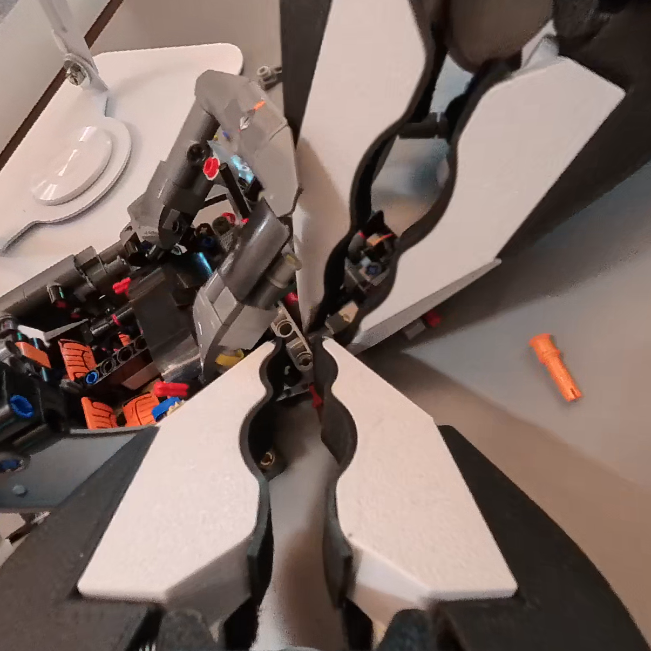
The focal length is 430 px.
Of the spot at (129, 149) and the spot at (452, 368), the one with the larger depth is the spot at (129, 149).
The photo places the spot at (252, 477) at a depth of 3.0 inches.
Of the spot at (460, 513) and the spot at (643, 189), the one in front from the camera's view is the spot at (460, 513).
From the viewpoint of this photo, the spot at (323, 582) is 5.4 inches away.
The range from the camera to the spot at (402, 409) is 3.9 inches.
Going straight from the spot at (402, 409) to the spot at (129, 149) covers 10.3 inches.
